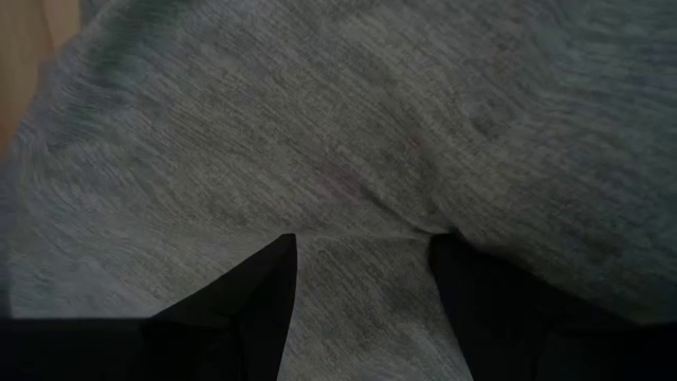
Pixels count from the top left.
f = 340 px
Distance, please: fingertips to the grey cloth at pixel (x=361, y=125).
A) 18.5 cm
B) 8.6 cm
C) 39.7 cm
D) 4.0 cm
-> D
